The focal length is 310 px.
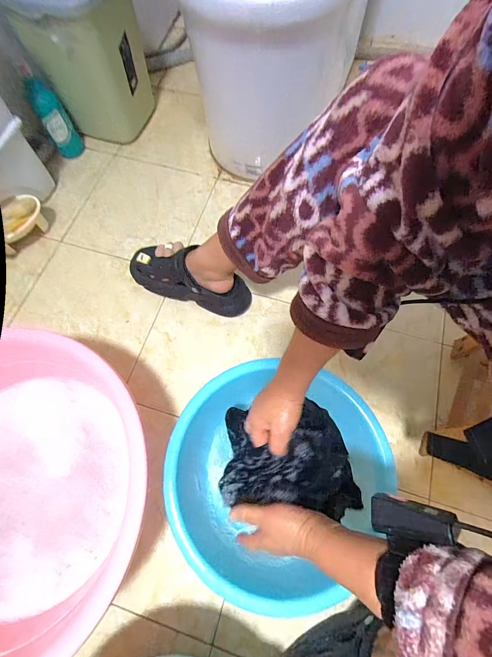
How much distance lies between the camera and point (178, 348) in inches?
26.69

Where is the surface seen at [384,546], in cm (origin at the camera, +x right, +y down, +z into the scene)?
(13.6, 21.3, 30.1)

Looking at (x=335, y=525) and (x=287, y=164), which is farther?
(x=287, y=164)

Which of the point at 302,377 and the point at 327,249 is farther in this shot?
the point at 302,377

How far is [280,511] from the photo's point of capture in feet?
1.237

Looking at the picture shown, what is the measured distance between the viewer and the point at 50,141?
0.857 m

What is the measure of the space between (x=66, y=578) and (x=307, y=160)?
0.697 m

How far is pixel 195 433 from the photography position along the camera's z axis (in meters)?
0.532

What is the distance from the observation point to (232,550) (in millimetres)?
487

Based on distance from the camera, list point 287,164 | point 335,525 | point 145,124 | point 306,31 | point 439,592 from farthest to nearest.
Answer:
point 145,124
point 306,31
point 287,164
point 335,525
point 439,592

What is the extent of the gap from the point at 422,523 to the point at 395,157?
1.030 ft

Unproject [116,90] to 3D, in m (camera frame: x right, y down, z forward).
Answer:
(-0.343, -0.632, 0.818)

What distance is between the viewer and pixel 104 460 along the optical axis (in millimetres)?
540

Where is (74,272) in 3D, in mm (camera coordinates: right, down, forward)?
(-421, -137, 755)

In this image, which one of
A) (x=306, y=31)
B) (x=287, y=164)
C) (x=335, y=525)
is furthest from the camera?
(x=306, y=31)

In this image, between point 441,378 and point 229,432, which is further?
point 441,378

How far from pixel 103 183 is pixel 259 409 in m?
0.806

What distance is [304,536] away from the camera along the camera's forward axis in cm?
34.6

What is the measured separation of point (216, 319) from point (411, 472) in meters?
0.496

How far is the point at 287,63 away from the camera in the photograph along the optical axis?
566 millimetres

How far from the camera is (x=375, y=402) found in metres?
0.638

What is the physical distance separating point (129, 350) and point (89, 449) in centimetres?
20.8

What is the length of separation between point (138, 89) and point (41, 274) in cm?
58.8
